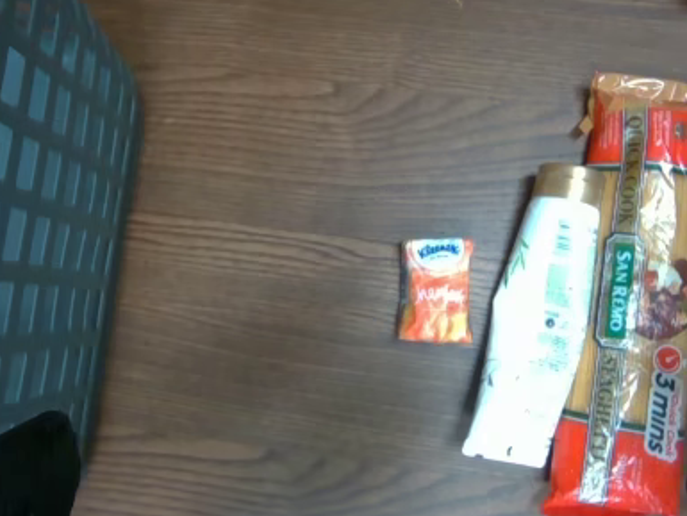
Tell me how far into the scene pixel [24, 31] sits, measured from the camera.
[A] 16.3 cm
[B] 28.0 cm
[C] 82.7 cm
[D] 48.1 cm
B
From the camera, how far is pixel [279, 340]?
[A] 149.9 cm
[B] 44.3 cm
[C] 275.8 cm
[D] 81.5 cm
B
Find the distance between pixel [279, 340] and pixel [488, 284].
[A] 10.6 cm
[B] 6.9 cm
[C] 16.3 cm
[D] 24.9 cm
C
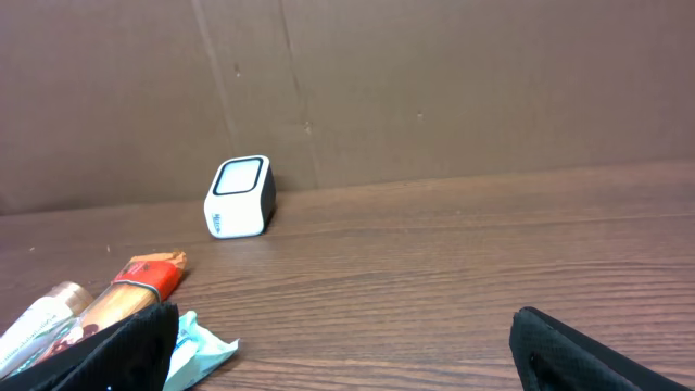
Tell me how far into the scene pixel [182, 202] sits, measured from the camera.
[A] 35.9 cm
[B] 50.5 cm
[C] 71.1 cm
C
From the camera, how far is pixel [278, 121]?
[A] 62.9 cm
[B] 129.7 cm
A
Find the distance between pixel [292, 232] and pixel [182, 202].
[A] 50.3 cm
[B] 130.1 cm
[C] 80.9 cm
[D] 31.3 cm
D
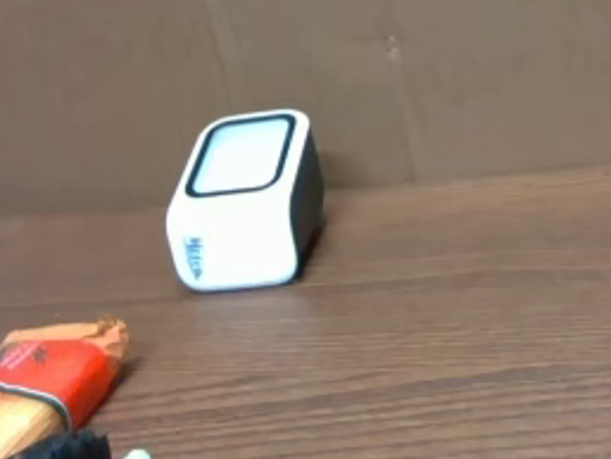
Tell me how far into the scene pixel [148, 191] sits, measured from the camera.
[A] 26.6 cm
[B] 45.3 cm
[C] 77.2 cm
C
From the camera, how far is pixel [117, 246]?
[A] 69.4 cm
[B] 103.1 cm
A
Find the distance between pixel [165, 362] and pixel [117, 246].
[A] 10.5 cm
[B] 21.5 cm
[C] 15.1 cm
B
